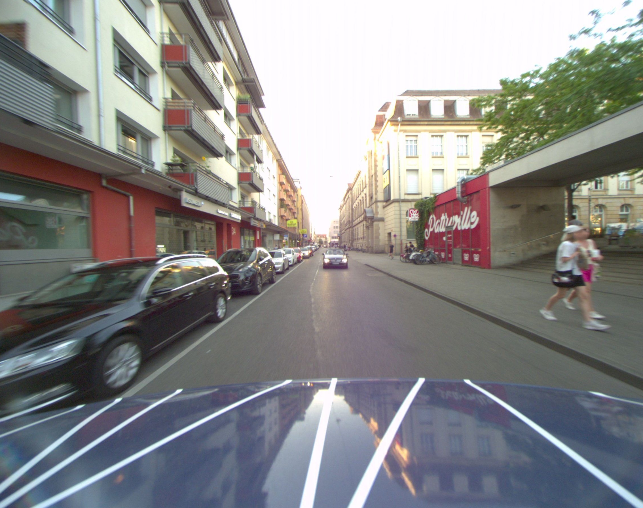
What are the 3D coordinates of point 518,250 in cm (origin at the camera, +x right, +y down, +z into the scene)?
(1004, -16, 1259)

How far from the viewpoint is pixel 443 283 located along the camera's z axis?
33.0 feet

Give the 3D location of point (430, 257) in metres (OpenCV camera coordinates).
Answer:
(7.73, 0.26, 17.82)

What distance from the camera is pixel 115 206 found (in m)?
9.08

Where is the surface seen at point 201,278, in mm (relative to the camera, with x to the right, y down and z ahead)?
(-2395, 486, 5314)

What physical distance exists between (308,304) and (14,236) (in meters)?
9.10

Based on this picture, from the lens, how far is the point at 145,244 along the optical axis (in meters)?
10.5

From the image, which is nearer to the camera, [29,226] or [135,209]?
[29,226]

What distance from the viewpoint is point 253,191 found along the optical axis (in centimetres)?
2426

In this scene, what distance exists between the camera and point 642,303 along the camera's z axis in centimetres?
569

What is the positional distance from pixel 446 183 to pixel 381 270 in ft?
76.8

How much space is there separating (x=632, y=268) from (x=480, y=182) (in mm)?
6788

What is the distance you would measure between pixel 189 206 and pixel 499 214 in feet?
48.3

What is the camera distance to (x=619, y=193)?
32245mm

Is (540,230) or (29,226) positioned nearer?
(29,226)

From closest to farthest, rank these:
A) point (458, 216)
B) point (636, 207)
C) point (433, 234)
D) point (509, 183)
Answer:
point (509, 183), point (458, 216), point (433, 234), point (636, 207)

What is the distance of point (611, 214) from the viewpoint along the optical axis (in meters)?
32.2

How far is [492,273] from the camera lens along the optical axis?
1185 cm

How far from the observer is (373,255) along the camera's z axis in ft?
111

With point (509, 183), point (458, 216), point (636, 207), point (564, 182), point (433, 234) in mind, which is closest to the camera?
point (509, 183)

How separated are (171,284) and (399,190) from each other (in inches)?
1269

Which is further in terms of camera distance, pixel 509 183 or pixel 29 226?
pixel 509 183

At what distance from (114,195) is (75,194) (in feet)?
4.11
